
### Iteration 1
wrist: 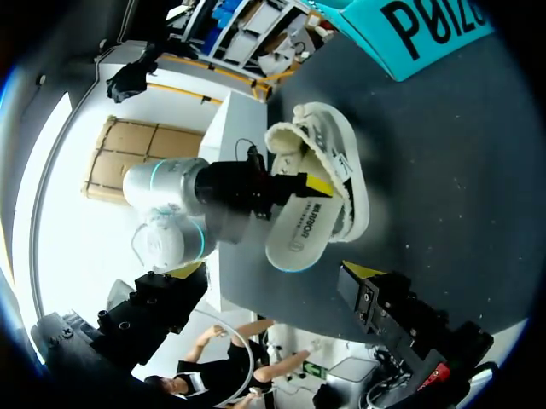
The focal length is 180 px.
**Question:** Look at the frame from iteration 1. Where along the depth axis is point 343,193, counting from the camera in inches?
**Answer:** The depth is 8.0 in.


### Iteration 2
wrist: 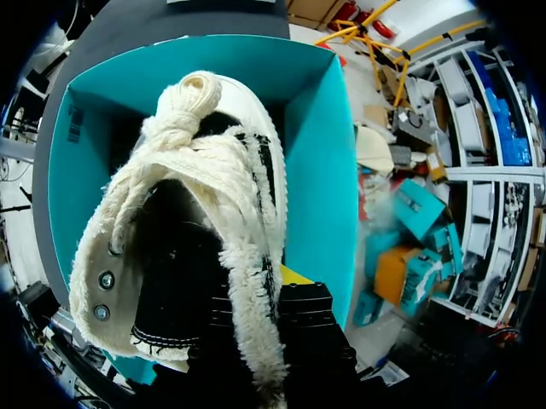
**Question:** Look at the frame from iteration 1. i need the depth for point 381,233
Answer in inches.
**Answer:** That's 8.3 in.

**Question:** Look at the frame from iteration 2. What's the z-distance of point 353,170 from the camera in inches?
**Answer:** 5.2 in or so.

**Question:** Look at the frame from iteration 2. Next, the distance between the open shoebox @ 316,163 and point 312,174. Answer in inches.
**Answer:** 0.5 in

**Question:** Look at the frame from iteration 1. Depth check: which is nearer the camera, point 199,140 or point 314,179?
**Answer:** Point 314,179, by the look of it.

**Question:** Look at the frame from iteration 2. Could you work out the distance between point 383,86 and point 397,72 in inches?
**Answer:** They're about 17.7 in apart.

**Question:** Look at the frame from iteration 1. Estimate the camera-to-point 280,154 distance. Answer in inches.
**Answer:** It's 10.9 in away.

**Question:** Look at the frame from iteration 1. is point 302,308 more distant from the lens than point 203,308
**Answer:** no

